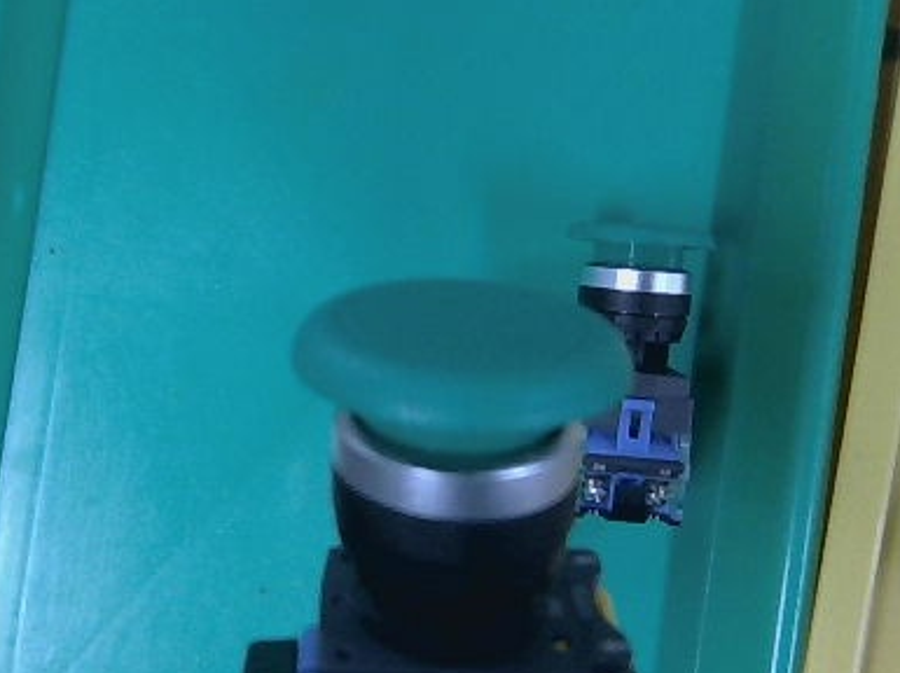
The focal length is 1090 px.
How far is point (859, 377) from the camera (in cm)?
28.5
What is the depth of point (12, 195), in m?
0.314
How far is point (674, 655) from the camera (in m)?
0.313
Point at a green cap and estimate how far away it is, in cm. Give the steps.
Pixel: (457, 370)
Edge pixels: (298, 371), (630, 371)
Apparent size = 630 - 298 = 332 px
Physical size ≈ 3.9 cm
Distance from the camera = focal length * physical size / apparent size = 1090 * 3.9 / 332 = 12.8 cm
